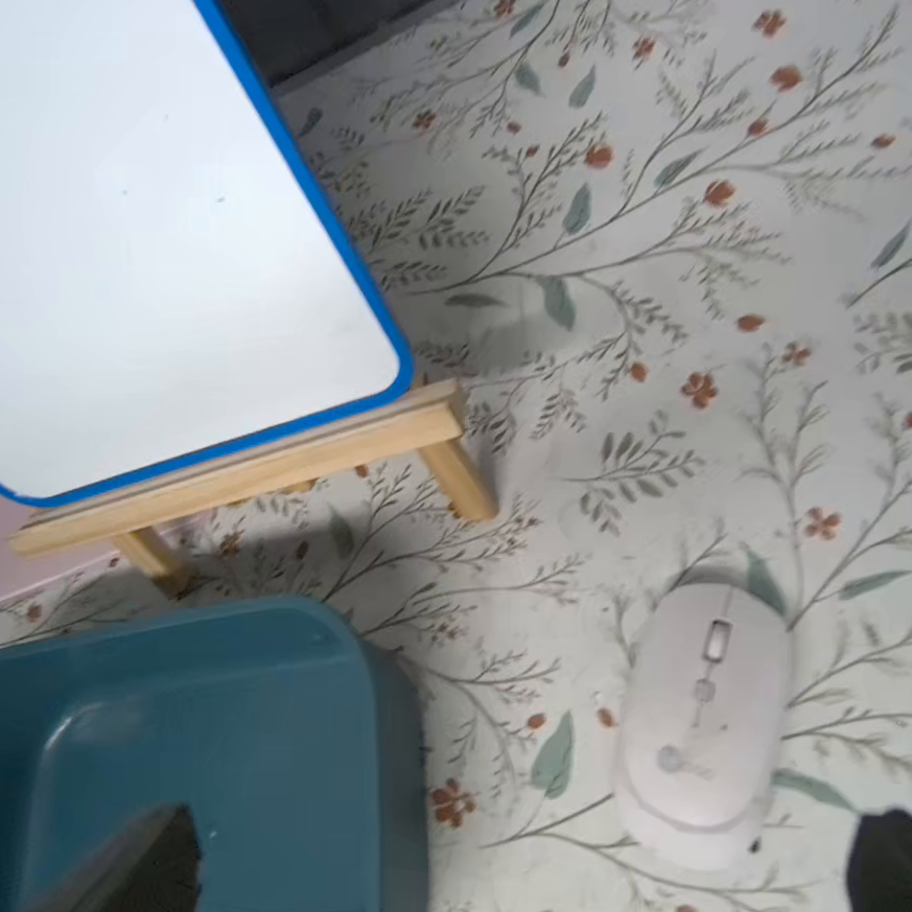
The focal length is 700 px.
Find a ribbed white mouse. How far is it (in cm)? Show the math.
Location: (710, 677)
Endpoints: (624, 711), (780, 739)
Size in pixels = sqrt((780 - 624)^2 + (739 - 711)^2) = 158 px
Actual size: about 5.8 cm
Depth = focal length * actual size / size in pixels = 700 * 5.8 / 158 = 25.7 cm
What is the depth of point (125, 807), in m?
0.350
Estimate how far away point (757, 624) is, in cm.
27.9
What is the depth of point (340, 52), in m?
0.525
